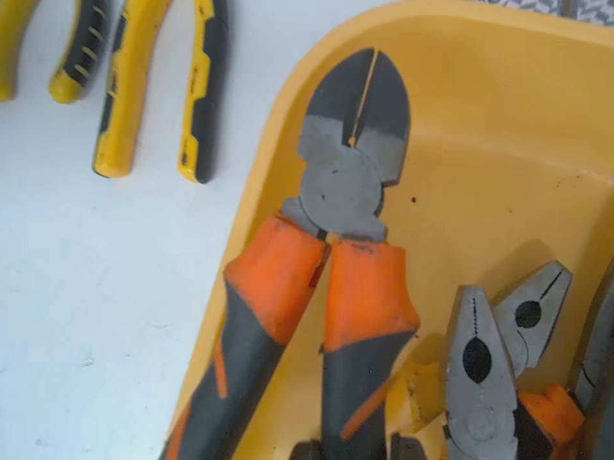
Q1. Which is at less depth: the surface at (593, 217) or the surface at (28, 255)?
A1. the surface at (593, 217)

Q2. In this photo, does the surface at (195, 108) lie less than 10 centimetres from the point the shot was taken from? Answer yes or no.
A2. no

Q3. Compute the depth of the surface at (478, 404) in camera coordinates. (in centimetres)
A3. ~13.5 centimetres

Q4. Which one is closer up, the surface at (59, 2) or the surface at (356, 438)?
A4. the surface at (356, 438)

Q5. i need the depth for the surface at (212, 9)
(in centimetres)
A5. ~19.3 centimetres

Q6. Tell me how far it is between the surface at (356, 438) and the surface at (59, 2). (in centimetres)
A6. ~24.5 centimetres

